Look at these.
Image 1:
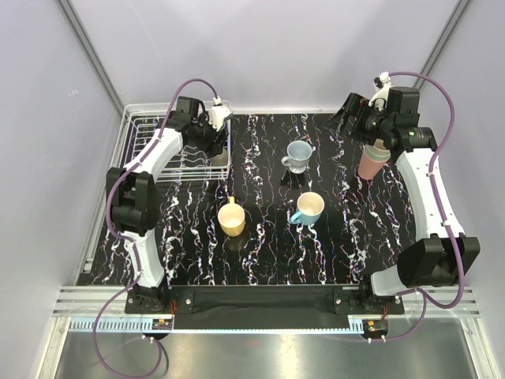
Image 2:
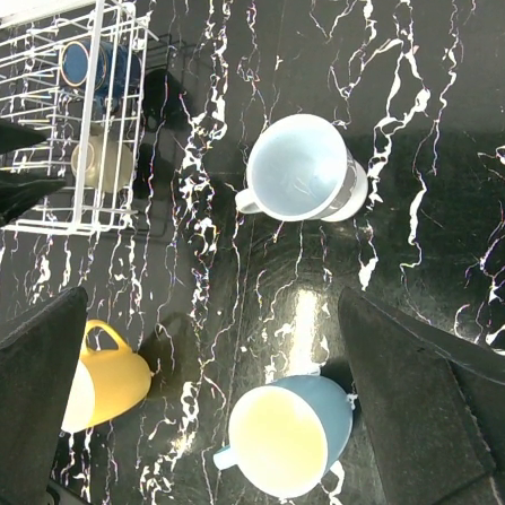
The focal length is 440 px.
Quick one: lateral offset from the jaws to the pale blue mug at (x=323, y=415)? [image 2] 8.2 cm to the right
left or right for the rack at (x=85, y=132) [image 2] Left
